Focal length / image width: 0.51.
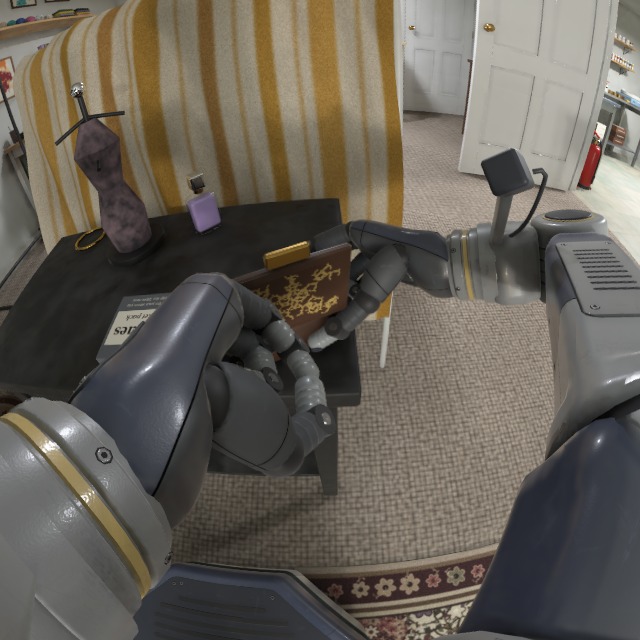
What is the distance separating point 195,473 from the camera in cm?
7.5

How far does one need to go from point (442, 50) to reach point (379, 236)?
3879 millimetres

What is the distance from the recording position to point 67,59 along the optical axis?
341mm

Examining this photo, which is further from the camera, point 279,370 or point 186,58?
point 186,58

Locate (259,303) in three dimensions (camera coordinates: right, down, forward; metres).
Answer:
(-0.031, -0.008, 0.163)

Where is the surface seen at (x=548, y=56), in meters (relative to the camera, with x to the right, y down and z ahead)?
(1.383, -1.594, 1.159)

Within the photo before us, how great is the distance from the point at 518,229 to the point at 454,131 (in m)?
3.216

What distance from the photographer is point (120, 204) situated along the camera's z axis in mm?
363

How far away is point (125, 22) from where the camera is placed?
1.071 feet

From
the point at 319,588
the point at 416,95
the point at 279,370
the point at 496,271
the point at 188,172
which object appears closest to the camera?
the point at 496,271

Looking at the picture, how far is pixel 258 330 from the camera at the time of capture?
6.98 inches

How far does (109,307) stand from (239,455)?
35.5cm

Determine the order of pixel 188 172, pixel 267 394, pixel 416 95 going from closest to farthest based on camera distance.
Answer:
pixel 267 394 < pixel 188 172 < pixel 416 95

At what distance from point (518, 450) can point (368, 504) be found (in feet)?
1.497

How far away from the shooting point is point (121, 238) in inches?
15.36

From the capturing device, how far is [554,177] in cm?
177.5

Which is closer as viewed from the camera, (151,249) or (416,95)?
(151,249)

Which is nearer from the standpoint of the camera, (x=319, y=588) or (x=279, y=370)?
(x=279, y=370)

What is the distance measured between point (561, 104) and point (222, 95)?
7.296 feet

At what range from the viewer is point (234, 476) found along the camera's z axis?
0.776 m

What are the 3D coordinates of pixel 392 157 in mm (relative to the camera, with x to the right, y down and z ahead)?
(121, -271, 489)

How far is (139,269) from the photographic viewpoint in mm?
402

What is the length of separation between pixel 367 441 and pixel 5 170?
2698 mm
